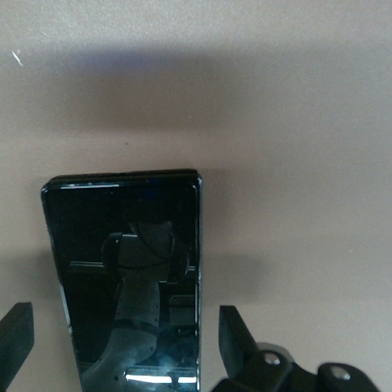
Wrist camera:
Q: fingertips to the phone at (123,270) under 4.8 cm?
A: yes
